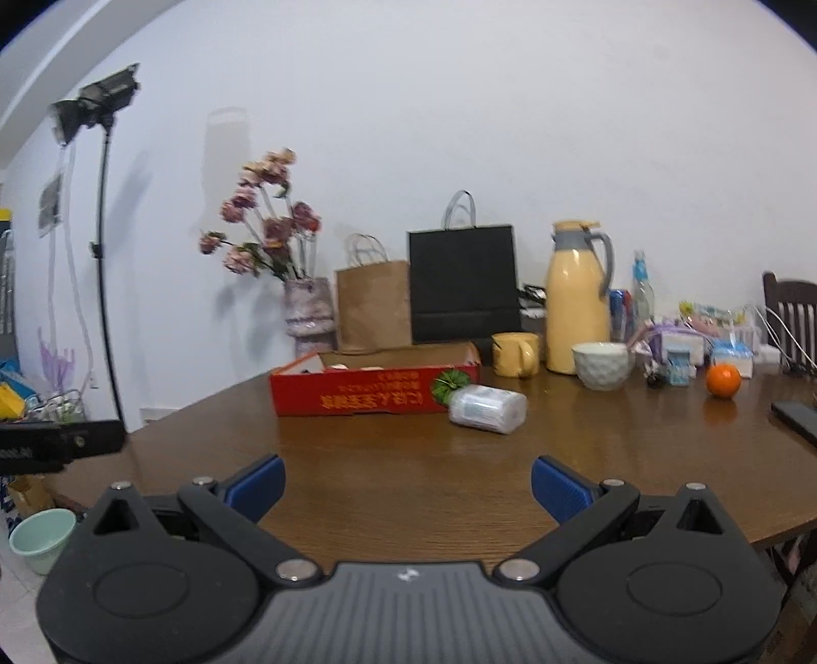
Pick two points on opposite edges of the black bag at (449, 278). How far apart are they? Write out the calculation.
Real size: about 24.9 cm
Opposite edges: (409, 281), (516, 275)
Size in the image = sqrt((516 - 409)^2 + (281 - 275)^2) = 107 px
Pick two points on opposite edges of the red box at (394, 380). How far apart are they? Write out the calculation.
Real size: about 32.5 cm
Opposite edges: (270, 388), (479, 375)
Size in the image = sqrt((479 - 270)^2 + (388 - 375)^2) = 209 px
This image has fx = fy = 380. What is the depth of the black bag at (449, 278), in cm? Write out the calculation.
Depth = focal length * real size / size in the image = 380 * 24.9 / 107 = 88.4 cm
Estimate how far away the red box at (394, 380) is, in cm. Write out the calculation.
Depth = focal length * real size / size in the image = 380 * 32.5 / 209 = 59.1 cm
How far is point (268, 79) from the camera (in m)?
0.928
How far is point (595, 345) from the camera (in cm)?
66.0
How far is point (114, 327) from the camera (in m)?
1.252
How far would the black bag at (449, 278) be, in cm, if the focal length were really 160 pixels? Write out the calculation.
Depth = focal length * real size / size in the image = 160 * 24.9 / 107 = 37.2 cm
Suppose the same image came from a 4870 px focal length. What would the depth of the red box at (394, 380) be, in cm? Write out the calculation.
Depth = focal length * real size / size in the image = 4870 * 32.5 / 209 = 757.3 cm
